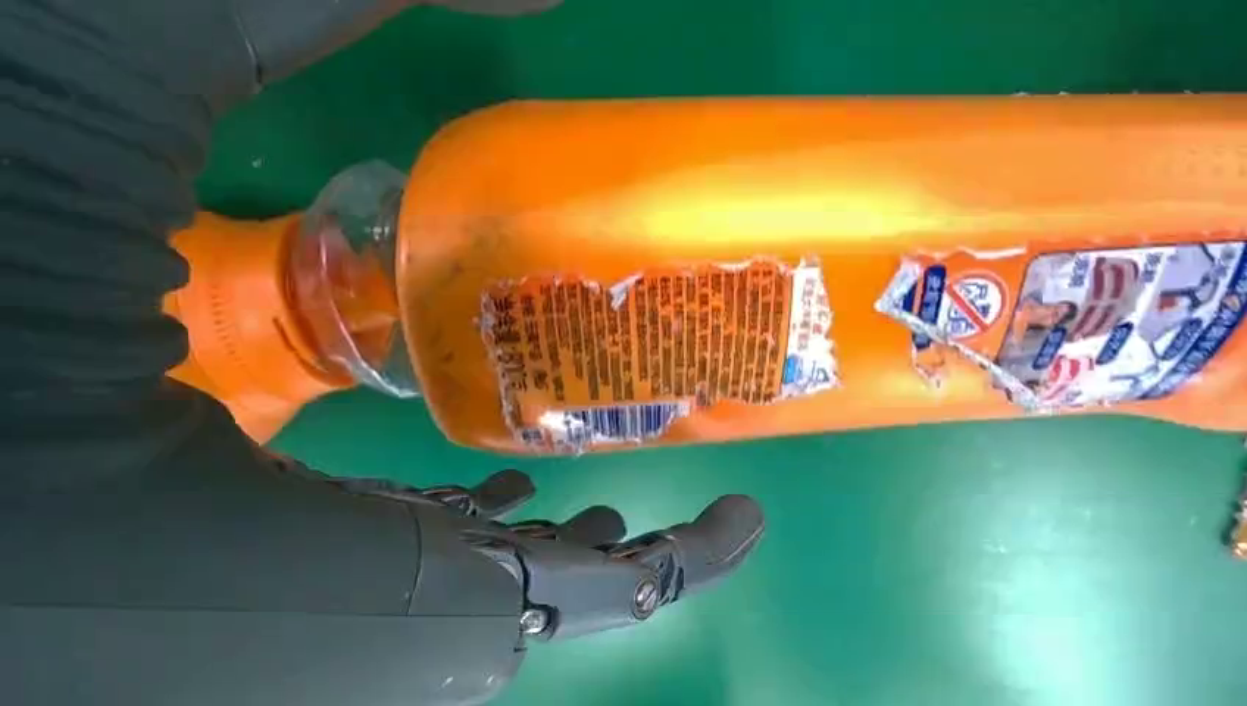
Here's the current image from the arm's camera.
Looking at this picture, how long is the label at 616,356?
Approx. 71 mm.

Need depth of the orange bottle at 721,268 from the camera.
Approx. 127 mm.

